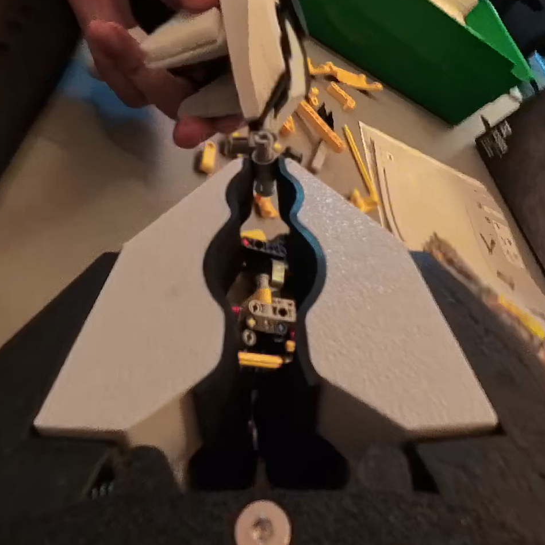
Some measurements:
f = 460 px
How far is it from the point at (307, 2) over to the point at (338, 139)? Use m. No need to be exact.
about 0.18 m

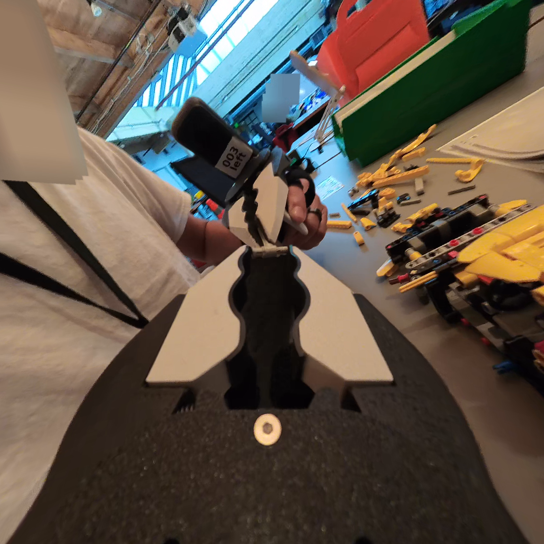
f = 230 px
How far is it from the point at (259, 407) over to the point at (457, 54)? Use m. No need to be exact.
about 0.56 m

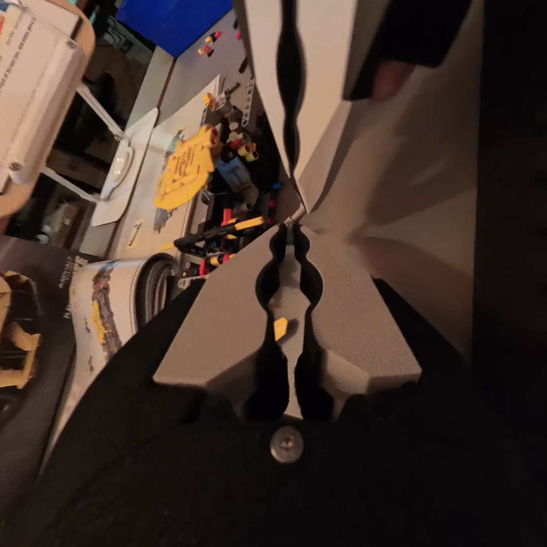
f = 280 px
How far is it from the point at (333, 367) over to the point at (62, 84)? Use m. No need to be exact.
about 0.52 m

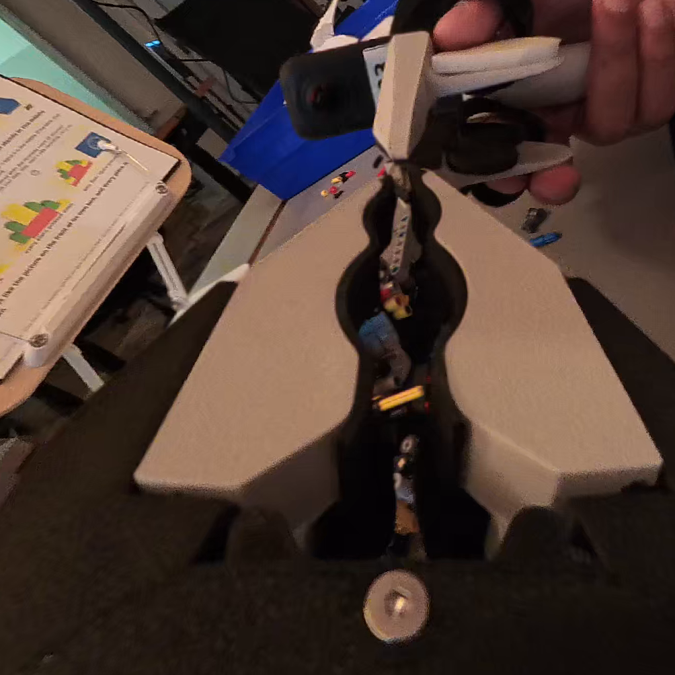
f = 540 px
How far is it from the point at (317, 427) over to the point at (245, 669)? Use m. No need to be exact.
about 0.03 m

